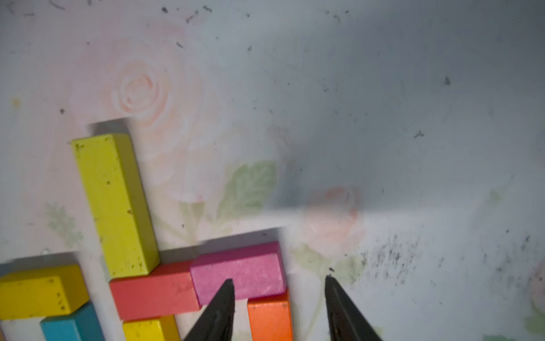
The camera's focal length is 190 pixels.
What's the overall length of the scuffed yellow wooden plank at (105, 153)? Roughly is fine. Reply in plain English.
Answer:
0.09m or so.
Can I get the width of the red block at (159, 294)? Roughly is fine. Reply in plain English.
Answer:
Approximately 0.03m.
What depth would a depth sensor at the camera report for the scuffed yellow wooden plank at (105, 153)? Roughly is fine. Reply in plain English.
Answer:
The scuffed yellow wooden plank at (105, 153) sits about 0.12m away.
